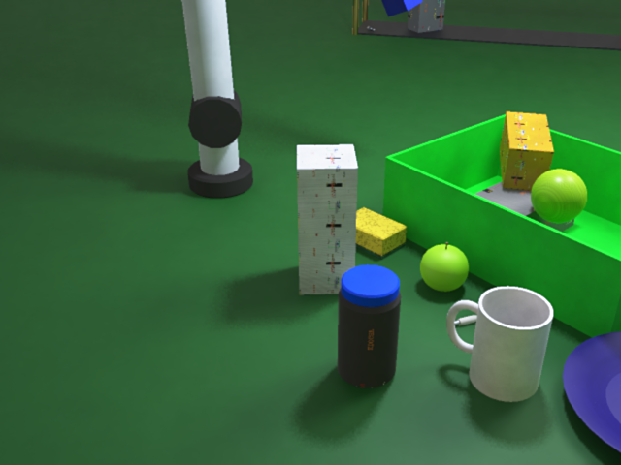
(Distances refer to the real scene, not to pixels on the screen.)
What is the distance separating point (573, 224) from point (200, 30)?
67.2cm

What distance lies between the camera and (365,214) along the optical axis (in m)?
1.053

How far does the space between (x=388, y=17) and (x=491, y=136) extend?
4.491 feet

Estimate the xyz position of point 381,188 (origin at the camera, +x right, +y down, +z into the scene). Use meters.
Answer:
(0.128, -0.079, 1.215)

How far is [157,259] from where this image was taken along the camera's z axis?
3.326 feet

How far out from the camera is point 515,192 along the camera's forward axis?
1042mm

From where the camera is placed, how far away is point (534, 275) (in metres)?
0.882

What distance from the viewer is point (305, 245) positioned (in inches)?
35.01

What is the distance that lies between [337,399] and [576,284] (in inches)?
13.20

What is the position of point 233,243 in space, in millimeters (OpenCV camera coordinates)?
(-118, 17, 1051)

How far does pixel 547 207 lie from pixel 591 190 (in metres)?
0.214

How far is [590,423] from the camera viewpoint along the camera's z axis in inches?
27.08

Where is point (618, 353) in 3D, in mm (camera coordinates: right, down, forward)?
(368, 144, 796)

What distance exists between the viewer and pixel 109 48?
2.044m

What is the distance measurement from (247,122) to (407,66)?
23.67 inches

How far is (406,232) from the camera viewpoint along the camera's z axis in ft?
3.468

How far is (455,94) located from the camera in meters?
1.674

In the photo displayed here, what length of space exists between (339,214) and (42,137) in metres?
0.839
